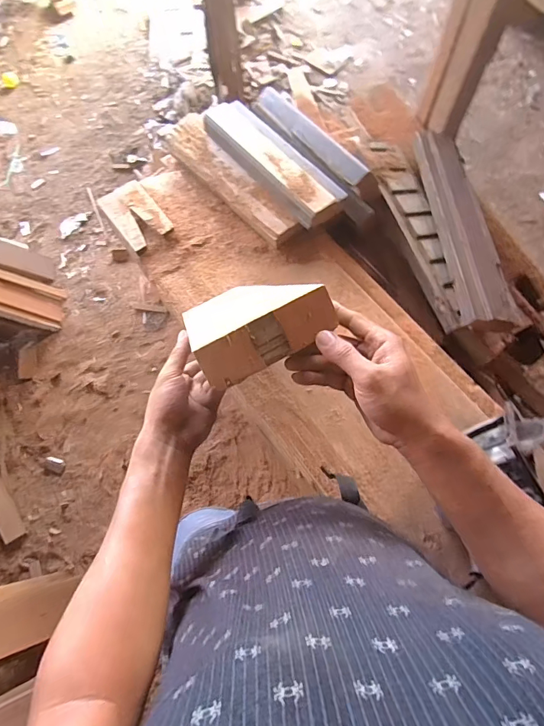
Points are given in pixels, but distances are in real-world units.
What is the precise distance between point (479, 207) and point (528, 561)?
3.041 ft

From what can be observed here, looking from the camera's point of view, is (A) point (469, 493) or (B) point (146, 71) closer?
(A) point (469, 493)

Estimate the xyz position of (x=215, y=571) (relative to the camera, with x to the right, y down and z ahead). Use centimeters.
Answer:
(-5.5, 20.0, 40.7)

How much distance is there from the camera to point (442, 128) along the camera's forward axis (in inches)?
43.76

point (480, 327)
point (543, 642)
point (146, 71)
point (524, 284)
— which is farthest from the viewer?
point (146, 71)

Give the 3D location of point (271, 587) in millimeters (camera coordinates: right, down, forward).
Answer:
(-1, 164, 311)

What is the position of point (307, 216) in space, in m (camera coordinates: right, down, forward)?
(0.078, -0.327, 0.931)

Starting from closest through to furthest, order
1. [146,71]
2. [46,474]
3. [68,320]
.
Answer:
1. [46,474]
2. [68,320]
3. [146,71]

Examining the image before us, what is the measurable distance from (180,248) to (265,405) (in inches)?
17.91

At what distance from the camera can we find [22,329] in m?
1.610

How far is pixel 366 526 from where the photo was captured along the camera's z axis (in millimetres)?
408

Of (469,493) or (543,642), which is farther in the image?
(469,493)

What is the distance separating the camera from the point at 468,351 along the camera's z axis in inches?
41.25

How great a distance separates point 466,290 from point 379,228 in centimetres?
25.5

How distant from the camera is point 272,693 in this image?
20.7 centimetres

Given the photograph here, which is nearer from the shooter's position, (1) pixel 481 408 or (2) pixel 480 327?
(1) pixel 481 408

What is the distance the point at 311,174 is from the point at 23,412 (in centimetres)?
134.1

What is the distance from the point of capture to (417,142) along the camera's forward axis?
1.078 metres

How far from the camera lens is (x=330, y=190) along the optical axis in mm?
960

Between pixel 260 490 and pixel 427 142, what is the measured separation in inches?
46.12

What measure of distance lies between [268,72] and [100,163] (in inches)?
36.05

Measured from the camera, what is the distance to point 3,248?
1601 mm

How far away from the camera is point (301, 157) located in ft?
3.212
